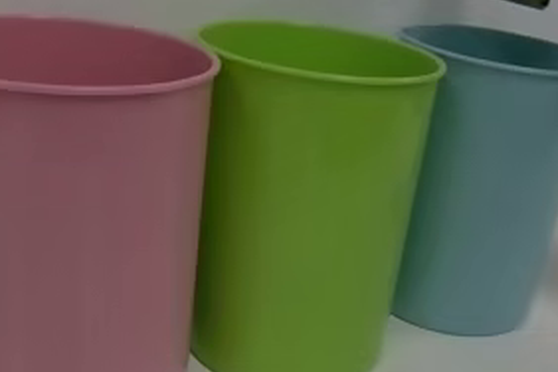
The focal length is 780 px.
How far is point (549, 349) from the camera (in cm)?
62.2
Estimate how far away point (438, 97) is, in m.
0.534
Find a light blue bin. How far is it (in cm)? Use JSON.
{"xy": [505, 133], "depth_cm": 53.7}
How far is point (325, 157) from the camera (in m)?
0.447
